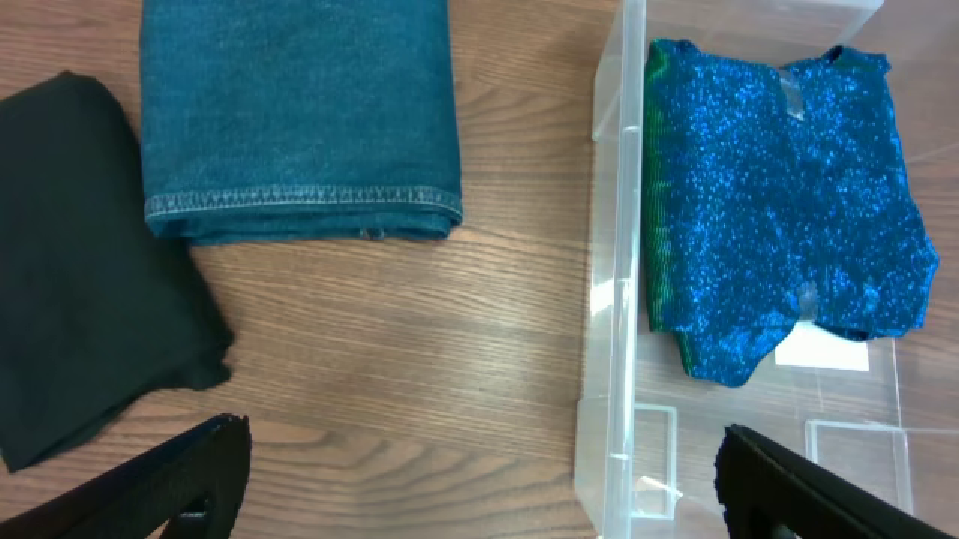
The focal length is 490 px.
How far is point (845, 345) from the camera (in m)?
0.367
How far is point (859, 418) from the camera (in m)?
0.358
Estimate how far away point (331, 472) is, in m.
0.332
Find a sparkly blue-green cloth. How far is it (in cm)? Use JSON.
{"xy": [787, 240], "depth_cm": 33.6}
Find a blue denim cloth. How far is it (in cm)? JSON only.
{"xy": [301, 144], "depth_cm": 31.5}
